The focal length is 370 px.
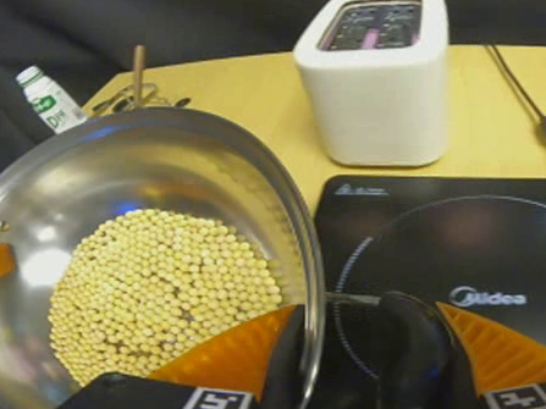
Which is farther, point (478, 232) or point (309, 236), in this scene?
point (478, 232)

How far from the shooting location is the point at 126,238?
0.245m

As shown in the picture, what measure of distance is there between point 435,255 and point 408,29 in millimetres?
209

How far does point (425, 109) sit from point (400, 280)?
0.497 feet

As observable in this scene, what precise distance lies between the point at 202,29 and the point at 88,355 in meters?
0.719

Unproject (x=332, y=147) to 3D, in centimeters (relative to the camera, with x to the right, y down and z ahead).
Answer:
(5.5, -6.1, 34.3)

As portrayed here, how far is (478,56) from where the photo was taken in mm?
421

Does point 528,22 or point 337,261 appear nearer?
point 337,261

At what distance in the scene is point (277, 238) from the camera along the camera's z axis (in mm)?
192

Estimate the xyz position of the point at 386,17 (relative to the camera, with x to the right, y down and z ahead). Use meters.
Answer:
(0.095, -0.195, 0.287)

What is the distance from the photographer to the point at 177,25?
27.22 inches

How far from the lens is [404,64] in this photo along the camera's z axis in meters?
0.232

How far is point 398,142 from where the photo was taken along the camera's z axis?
0.997ft

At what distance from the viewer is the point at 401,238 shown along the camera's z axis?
24.1 cm

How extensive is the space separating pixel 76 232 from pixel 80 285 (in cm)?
4.7

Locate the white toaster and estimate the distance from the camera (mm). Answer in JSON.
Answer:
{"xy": [375, 76], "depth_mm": 249}

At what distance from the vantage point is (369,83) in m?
0.257

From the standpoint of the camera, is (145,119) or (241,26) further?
(241,26)
